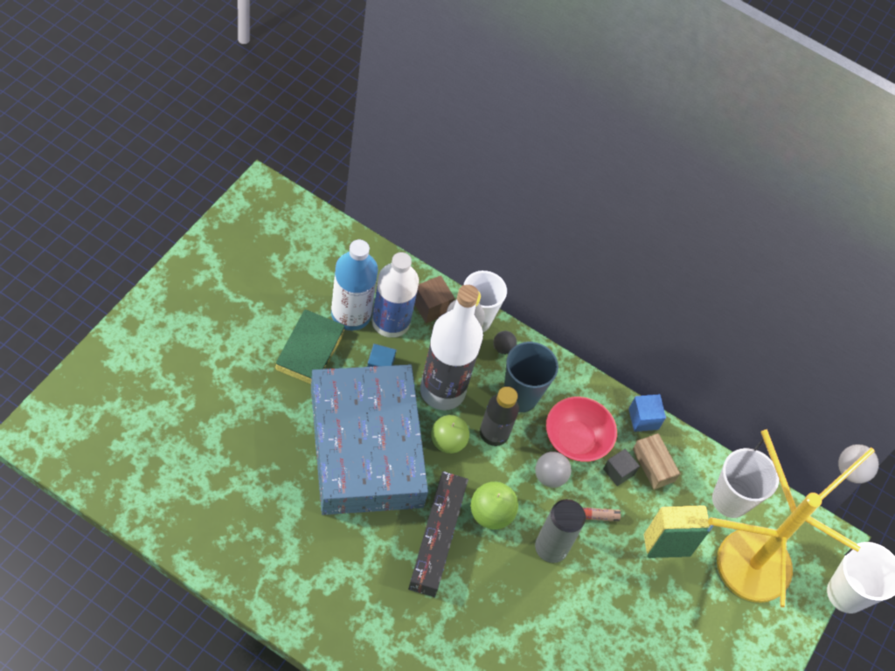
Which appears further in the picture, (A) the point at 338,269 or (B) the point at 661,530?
(A) the point at 338,269

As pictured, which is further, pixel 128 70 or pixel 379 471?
pixel 128 70

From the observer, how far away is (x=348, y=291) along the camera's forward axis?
2.134 metres

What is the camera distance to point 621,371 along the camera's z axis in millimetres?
2871

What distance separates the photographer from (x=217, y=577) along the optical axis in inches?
78.46

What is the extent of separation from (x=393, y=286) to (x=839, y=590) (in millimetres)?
816

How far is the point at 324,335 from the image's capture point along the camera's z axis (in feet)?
7.206

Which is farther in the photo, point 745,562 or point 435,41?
point 435,41

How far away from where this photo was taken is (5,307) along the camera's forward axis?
9.469 feet

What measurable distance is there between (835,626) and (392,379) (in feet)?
3.969

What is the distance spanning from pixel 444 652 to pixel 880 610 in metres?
1.220

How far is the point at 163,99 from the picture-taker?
10.577 feet

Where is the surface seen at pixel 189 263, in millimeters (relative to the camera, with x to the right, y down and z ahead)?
(-437, -122, 2262)

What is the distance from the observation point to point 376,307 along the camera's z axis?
7.195 feet

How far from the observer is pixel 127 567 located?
263.1 cm

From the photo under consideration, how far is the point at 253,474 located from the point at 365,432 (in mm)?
188

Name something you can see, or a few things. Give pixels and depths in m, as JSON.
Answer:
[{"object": "bottle", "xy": [354, 287], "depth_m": 2.119}]

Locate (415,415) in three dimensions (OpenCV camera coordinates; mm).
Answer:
(-50, 126, 2101)
